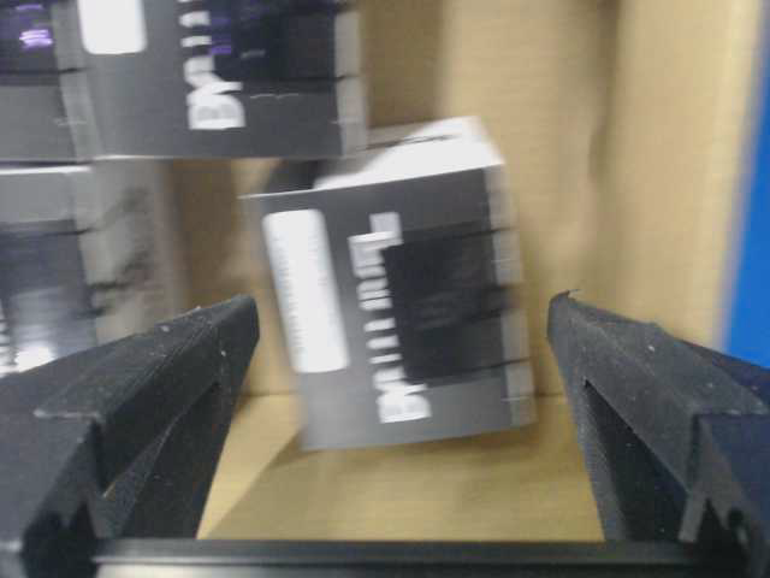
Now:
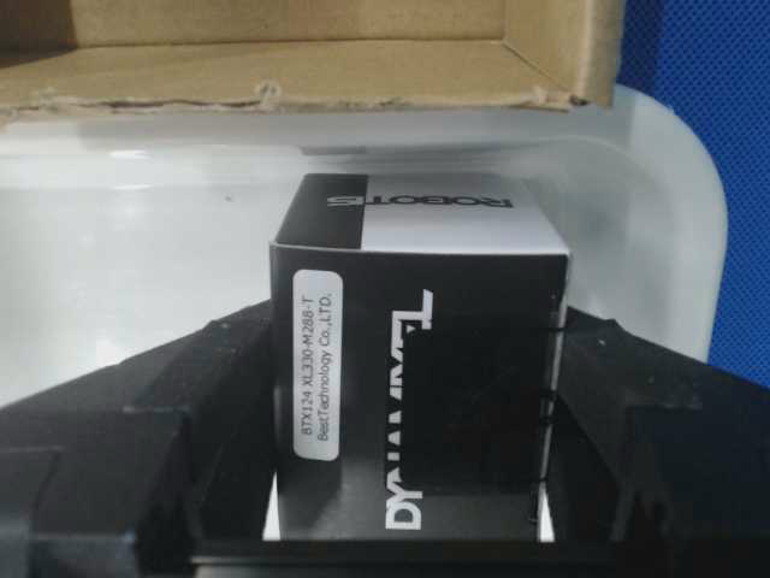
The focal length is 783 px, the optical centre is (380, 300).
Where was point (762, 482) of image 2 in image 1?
on the gripper
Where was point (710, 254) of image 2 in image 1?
out of view
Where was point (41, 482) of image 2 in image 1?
out of view
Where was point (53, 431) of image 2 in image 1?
on the gripper
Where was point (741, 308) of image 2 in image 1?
out of view
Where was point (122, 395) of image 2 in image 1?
on the gripper
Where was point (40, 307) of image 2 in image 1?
out of view
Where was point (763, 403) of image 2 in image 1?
on the gripper
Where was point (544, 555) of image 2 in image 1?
on the gripper
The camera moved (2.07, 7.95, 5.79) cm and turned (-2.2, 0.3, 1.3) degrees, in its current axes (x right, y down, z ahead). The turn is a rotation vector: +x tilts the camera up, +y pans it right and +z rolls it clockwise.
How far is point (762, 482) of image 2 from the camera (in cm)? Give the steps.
Same point in image 1: it moves with the camera, so can't triangulate
Depth by eye ≈ 7.7 cm
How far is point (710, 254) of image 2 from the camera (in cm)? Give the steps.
Same point in image 1: out of view, so can't triangulate
Depth by eye ≈ 14.3 cm
